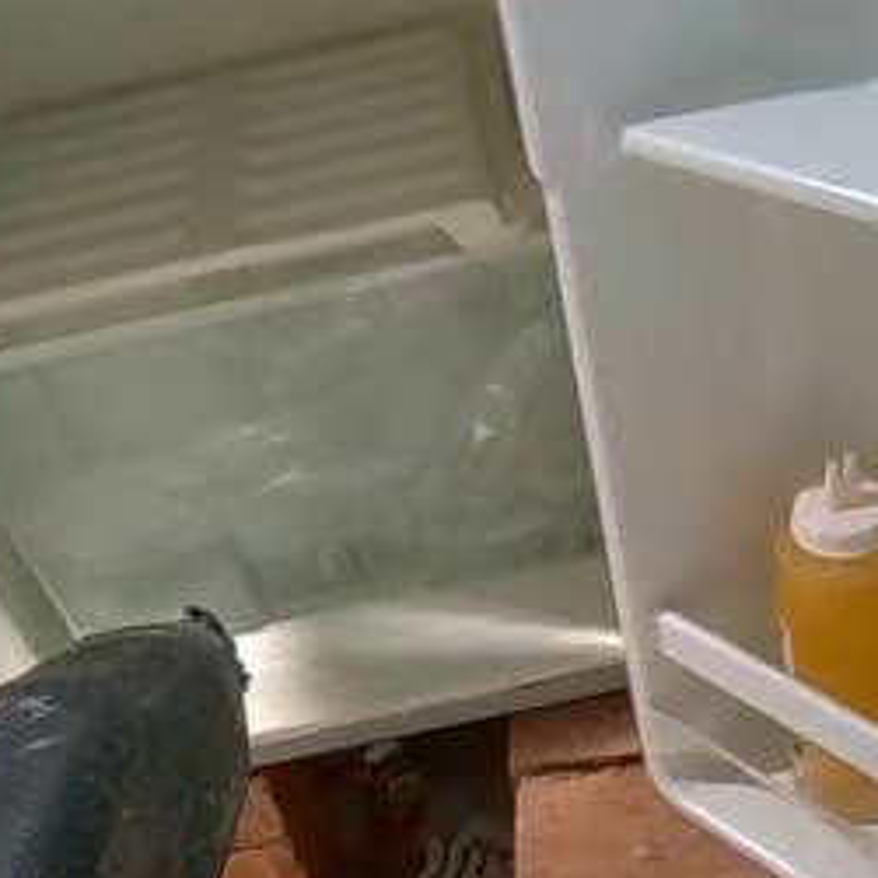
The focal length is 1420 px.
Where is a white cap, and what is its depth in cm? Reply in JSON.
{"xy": [844, 519], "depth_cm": 54.2}
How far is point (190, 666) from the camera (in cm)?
9.3
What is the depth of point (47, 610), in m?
0.864
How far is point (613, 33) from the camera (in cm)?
44.3
